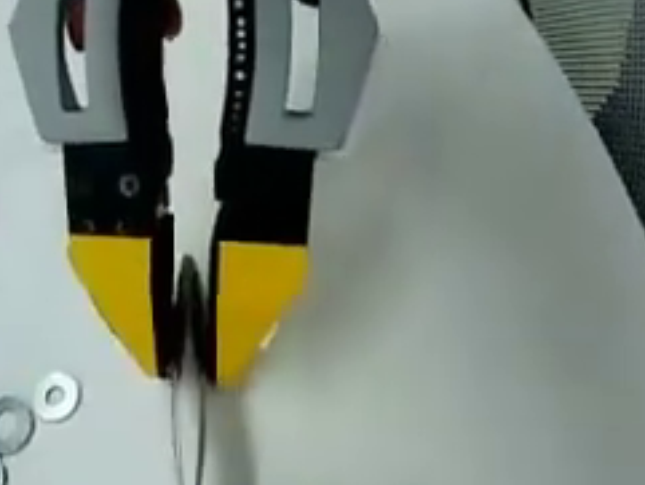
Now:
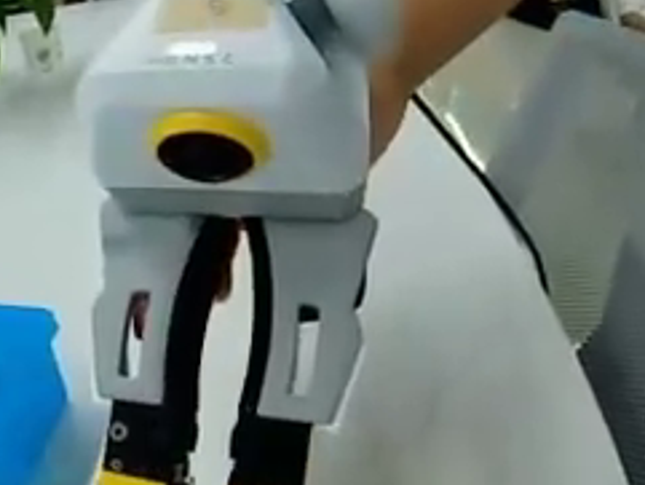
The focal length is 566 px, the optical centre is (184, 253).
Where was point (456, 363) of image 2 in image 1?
[428, 138]
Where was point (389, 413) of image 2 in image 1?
[331, 220]
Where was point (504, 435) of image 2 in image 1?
[504, 247]
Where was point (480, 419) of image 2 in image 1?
[467, 222]
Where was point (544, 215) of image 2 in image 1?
out of view
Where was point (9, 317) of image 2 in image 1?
out of view
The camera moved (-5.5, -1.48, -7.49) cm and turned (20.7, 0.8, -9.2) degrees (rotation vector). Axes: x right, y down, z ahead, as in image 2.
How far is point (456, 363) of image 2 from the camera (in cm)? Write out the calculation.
Same point in image 1: (428, 138)
Lens distortion: too large to triangulate
Depth: about 26.4 cm
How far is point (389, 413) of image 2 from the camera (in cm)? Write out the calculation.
Same point in image 1: (331, 220)
Lens distortion: too large to triangulate
Depth: about 24.6 cm
